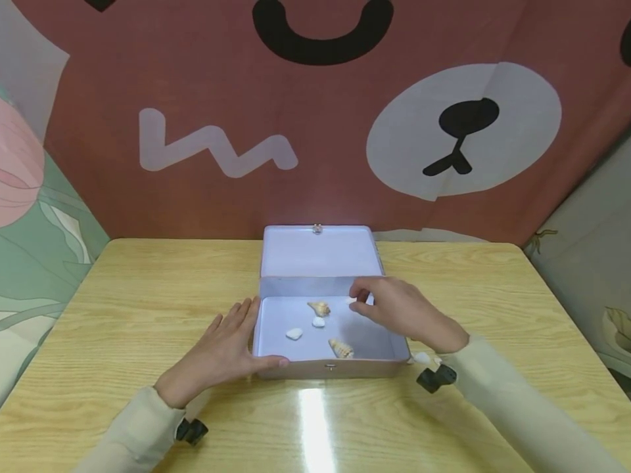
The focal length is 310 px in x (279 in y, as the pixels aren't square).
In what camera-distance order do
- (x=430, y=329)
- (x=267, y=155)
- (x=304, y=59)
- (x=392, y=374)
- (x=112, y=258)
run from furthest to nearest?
(x=112, y=258) > (x=267, y=155) > (x=392, y=374) > (x=304, y=59) > (x=430, y=329)

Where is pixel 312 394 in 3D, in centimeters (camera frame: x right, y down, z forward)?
(-0.5, 28.5, 50.3)

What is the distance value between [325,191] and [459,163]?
26.4 cm

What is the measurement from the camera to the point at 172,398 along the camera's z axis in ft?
1.189

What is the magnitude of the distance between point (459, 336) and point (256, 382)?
328 millimetres

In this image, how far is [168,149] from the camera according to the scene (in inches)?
21.39

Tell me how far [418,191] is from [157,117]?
0.506 meters

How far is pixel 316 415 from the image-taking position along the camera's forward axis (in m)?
0.478

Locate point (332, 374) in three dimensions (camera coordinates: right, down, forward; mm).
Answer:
(26, 242, 489)

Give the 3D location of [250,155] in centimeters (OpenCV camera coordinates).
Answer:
(-12.0, -16.5, 56.6)

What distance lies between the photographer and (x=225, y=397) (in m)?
0.488

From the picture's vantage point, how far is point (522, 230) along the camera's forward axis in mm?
747

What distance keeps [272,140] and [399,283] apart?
1.121ft

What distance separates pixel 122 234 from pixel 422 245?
0.725 meters

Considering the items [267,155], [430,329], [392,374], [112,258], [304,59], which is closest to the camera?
[430,329]

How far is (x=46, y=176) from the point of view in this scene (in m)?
0.532

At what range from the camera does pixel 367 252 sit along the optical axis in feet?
2.199

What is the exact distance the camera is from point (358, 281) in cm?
48.5

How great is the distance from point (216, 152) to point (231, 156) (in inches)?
1.07

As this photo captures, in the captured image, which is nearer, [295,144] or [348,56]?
[348,56]

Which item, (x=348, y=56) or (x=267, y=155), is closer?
(x=348, y=56)

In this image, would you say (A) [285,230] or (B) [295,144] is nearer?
(B) [295,144]

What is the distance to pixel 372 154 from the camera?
583 mm
